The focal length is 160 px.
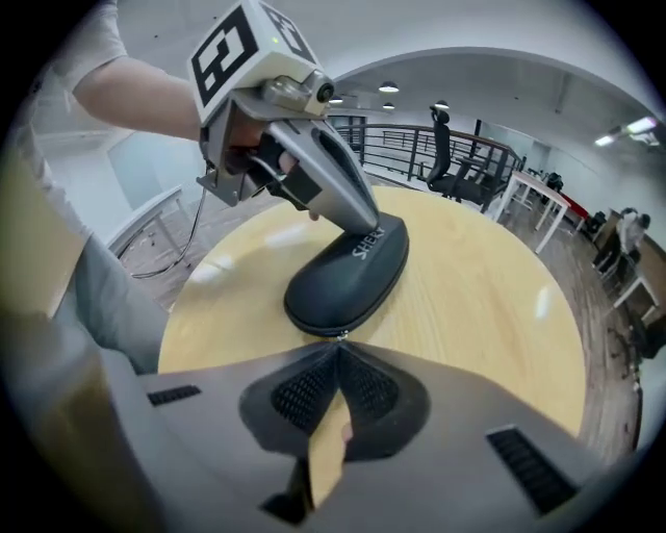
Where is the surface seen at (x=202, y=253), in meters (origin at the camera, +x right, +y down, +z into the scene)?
(-1.521, -0.118, 1.446)

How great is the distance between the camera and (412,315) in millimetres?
146

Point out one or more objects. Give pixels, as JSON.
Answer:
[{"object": "glasses case", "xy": [342, 276]}]

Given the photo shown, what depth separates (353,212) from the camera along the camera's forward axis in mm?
111

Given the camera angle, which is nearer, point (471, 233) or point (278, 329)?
point (278, 329)

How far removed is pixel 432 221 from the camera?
0.26 meters

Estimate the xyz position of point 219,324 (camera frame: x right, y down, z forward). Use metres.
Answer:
(-0.128, 0.065, 0.140)

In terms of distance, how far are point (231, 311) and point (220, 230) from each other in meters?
2.18

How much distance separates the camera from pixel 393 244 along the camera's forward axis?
13.5 cm

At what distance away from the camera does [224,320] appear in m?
0.14

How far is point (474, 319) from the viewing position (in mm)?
133

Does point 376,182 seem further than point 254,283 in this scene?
Yes

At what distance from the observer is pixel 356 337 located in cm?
13.5

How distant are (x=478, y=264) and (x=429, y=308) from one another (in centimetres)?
12.2

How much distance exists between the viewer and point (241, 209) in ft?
6.91

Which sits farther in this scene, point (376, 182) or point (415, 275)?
point (376, 182)

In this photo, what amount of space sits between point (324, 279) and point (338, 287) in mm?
13

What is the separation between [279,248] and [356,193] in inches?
5.86
